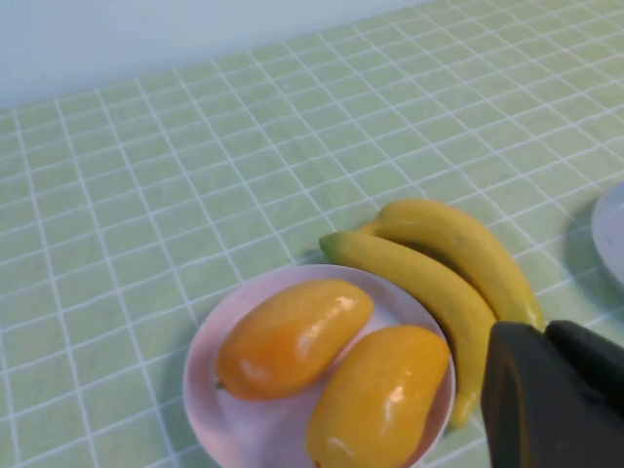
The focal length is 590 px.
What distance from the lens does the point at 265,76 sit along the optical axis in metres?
0.67

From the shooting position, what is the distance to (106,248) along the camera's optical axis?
513mm

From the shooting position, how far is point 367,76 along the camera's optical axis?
0.65 metres

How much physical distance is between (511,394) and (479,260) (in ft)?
1.15

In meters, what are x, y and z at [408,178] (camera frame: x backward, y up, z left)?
(-0.535, 0.057, -0.091)

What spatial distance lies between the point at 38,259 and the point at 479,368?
0.37 m

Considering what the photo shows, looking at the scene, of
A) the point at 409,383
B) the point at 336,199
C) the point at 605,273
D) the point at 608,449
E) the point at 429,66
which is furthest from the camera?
the point at 429,66

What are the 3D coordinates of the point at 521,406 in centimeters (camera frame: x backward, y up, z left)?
(-7.8, -2.2, -2.8)

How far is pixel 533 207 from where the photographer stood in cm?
49.7

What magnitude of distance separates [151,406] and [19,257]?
0.668 ft

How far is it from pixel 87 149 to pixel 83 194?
0.226ft

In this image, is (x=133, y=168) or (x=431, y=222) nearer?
(x=431, y=222)

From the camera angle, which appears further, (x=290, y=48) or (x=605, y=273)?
(x=290, y=48)

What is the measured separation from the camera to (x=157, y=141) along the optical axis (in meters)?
0.61

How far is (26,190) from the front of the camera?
0.57m

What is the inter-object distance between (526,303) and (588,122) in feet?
0.84

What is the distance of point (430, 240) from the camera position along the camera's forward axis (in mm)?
449

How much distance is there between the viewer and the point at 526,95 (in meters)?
0.60

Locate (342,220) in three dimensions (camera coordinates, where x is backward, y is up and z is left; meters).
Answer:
(-0.508, 0.018, -0.030)

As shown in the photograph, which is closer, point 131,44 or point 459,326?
point 459,326

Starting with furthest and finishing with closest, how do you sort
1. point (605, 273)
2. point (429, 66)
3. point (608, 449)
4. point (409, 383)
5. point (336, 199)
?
point (429, 66)
point (336, 199)
point (605, 273)
point (409, 383)
point (608, 449)

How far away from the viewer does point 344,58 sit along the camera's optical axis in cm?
67.9

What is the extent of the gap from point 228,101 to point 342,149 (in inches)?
6.04
